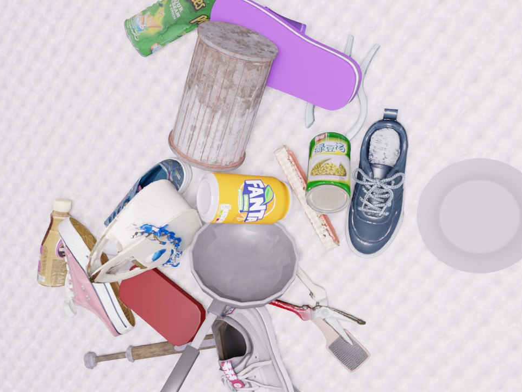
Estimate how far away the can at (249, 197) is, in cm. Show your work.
Edge pixels: (196, 196), (291, 201)
Real span parallel to the image plane ≈ 15.3 cm
Span in pixels = √((291 - 196)² + (201 - 196)²) = 95 px
Focal length ≈ 500 px
Distance from the camera = focal length × real span / span in pixels = 500 × 15.3 / 95 = 80.5 cm
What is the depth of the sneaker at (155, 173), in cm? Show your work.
Edge pixels: (103, 251), (191, 169)
Real span parallel to the image plane ≈ 21.6 cm
Span in pixels = √((191 - 103)² + (251 - 169)²) = 120 px
Distance from the camera = focal length × real span / span in pixels = 500 × 21.6 / 120 = 90.0 cm
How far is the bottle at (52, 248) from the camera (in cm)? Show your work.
Edge pixels: (57, 198), (51, 286)
Real span parallel to the image plane ≈ 17.0 cm
Span in pixels = √((57 - 51)² + (286 - 198)²) = 88 px
Distance from the camera = focal length × real span / span in pixels = 500 × 17.0 / 88 = 96.6 cm
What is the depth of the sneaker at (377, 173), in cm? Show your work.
Edge pixels: (386, 108), (371, 256)
Real span parallel to the image plane ≈ 23.0 cm
Span in pixels = √((386 - 371)² + (256 - 108)²) = 149 px
Distance from the camera = focal length × real span / span in pixels = 500 × 23.0 / 149 = 77.2 cm
